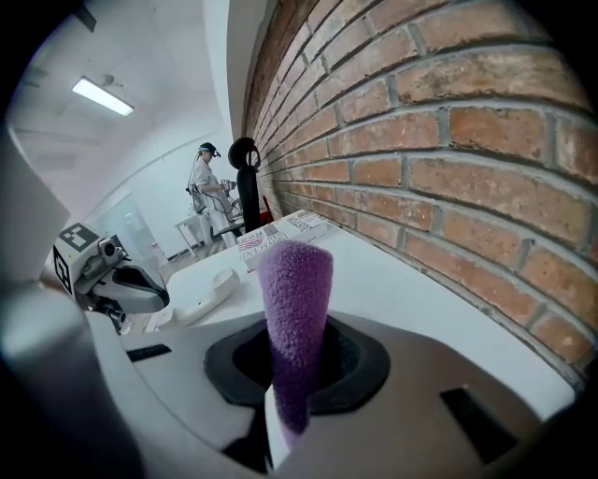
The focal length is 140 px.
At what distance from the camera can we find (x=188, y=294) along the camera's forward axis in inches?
12.24

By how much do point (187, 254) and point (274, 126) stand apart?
3.414 metres

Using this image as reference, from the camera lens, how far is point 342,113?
0.213 meters

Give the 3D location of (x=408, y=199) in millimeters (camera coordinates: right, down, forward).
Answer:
(166, -60, 183)

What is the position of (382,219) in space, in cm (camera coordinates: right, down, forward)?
(15.8, -3.7, 25.0)

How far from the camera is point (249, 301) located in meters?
0.249

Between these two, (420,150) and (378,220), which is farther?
(378,220)

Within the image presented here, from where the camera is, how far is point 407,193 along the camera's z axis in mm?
181

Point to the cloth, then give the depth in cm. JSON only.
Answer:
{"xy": [293, 318], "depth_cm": 6.2}

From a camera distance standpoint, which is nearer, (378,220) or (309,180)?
(378,220)

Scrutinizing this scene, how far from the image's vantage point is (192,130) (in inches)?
77.32

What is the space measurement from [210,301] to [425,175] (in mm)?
420

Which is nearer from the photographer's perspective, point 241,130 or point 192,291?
point 192,291

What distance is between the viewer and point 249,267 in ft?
1.079

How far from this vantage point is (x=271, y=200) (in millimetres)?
1345

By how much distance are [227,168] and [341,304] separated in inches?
125.84

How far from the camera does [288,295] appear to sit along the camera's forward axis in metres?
0.067

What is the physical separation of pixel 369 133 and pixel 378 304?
0.892 feet
